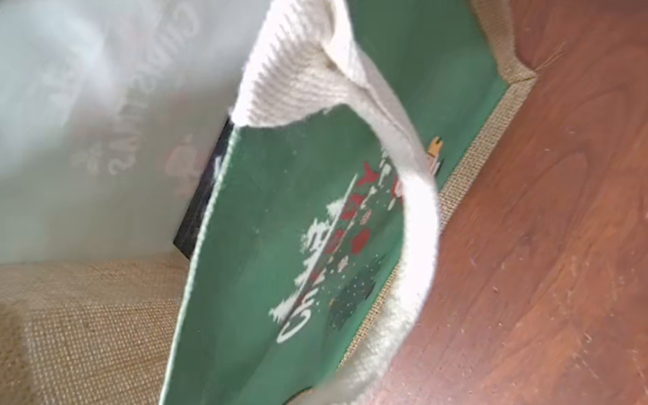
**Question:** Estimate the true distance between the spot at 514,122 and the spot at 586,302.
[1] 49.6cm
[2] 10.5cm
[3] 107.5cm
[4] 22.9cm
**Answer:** 2

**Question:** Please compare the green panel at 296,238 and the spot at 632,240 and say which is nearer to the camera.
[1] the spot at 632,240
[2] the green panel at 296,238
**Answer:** 2

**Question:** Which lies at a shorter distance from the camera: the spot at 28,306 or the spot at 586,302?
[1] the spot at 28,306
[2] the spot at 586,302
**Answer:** 1

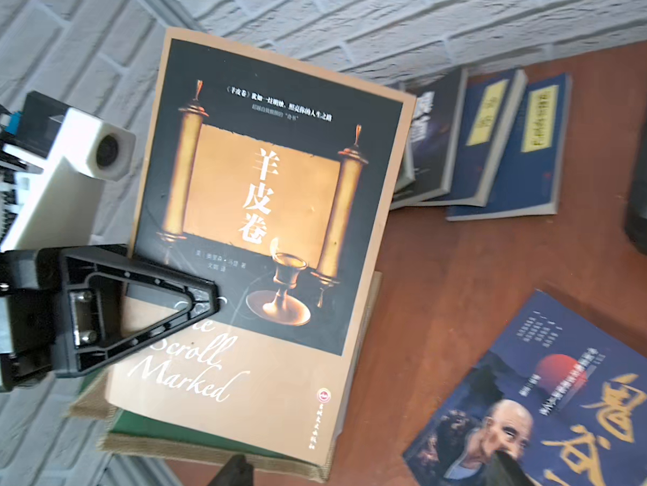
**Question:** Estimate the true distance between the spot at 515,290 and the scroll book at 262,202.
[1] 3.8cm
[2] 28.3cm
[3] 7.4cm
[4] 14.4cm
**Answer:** 2

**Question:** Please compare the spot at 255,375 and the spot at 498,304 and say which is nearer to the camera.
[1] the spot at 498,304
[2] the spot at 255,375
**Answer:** 2

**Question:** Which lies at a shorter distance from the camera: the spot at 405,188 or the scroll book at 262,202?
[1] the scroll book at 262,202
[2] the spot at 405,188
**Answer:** 1

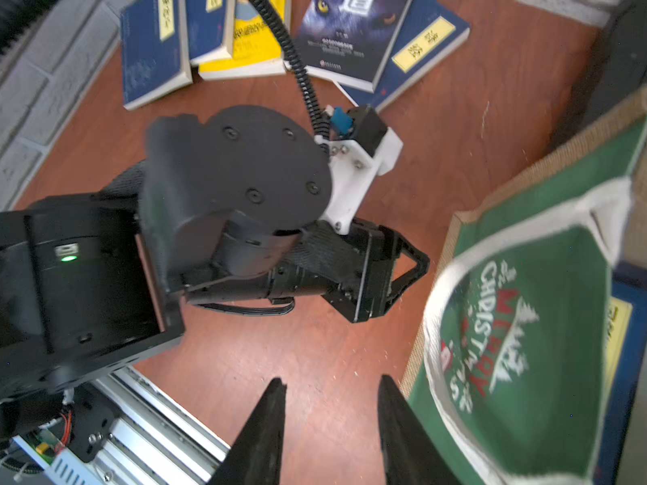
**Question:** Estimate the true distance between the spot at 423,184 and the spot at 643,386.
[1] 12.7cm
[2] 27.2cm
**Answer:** 2

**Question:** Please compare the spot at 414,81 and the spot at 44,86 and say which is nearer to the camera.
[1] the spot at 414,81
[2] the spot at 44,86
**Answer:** 1

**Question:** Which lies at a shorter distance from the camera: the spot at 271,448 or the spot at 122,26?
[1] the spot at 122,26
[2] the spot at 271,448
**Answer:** 2

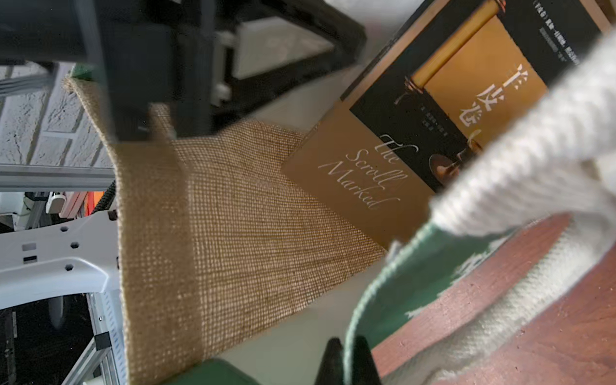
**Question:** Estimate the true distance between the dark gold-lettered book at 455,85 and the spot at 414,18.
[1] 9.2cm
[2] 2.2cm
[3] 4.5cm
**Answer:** 3

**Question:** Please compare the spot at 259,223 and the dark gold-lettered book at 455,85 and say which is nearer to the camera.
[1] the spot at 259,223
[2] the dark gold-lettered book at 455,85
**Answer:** 2

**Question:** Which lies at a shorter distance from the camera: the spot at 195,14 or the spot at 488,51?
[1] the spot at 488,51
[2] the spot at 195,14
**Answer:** 2

